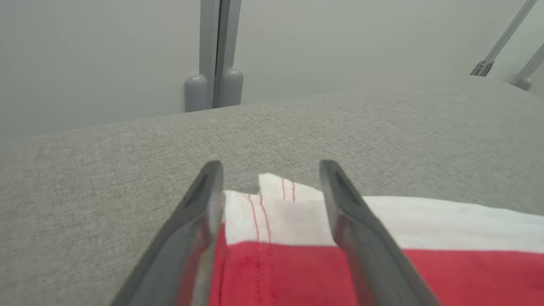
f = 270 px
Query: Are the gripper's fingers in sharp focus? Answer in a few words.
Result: No, they're blurry.
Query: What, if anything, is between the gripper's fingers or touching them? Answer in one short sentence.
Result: The red and white cloth is between the open fingers in the view, but it isn't clear whether they're touching it.
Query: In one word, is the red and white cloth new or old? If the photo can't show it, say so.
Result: Unknown
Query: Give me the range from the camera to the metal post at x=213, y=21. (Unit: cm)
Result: 43.2 centimeters.
